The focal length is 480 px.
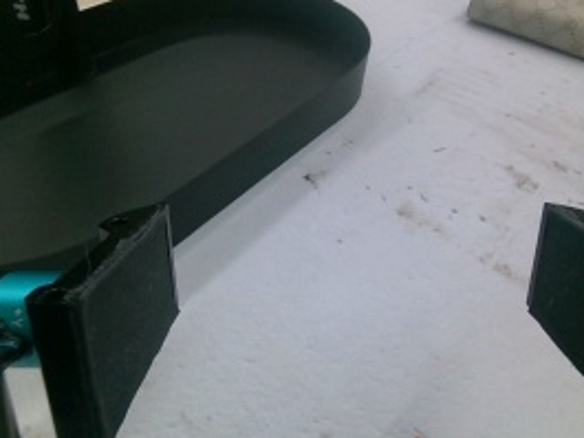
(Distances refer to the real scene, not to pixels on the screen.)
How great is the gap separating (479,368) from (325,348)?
0.059 metres

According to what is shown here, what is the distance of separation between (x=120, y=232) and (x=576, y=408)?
0.555ft

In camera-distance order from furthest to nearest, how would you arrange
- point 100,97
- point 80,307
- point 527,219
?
point 100,97 > point 527,219 > point 80,307

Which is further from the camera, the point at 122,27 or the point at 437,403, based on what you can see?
the point at 122,27

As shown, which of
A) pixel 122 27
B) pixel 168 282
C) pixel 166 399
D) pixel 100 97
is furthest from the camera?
pixel 122 27

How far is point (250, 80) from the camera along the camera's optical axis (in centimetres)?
30.7

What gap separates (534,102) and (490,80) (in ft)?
0.113

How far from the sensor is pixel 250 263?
0.673 ft

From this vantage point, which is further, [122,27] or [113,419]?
[122,27]

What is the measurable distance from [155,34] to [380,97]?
160mm

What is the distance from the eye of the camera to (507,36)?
1.271 ft

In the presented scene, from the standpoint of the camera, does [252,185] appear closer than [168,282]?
No

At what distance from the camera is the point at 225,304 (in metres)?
0.190

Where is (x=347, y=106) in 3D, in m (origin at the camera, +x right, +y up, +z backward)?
(0.033, 0.066, -0.283)

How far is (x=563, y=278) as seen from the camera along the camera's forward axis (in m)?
0.093

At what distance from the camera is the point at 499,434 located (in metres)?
0.160

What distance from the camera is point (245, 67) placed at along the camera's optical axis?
318 mm

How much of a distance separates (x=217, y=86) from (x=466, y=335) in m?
0.205

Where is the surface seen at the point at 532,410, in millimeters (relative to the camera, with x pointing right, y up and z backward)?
(86, -69, -166)

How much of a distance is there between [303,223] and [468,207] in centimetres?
8.6

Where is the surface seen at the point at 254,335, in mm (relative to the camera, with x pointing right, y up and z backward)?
(-14, -44, -181)

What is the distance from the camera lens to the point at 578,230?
88 mm

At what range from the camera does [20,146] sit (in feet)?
0.812
